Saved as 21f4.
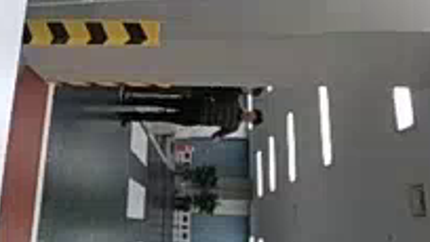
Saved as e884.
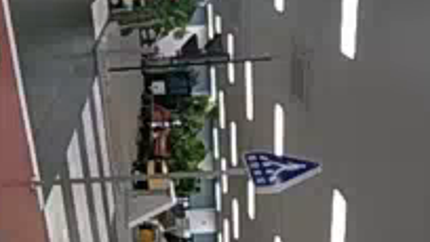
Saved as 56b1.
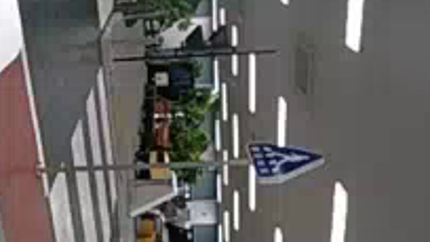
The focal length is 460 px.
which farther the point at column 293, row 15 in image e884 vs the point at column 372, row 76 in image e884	point at column 293, row 15 in image e884
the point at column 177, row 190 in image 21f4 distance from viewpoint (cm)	1495
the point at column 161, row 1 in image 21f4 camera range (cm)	211
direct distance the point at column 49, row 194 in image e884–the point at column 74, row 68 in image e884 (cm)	177
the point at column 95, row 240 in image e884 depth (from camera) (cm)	549
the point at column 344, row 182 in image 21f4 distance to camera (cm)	586
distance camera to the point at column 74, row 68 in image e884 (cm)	494
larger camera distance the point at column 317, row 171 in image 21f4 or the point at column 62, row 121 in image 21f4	point at column 317, row 171 in image 21f4
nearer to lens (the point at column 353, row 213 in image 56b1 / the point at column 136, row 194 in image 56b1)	point at column 353, row 213 in image 56b1
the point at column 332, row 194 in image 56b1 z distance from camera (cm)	543
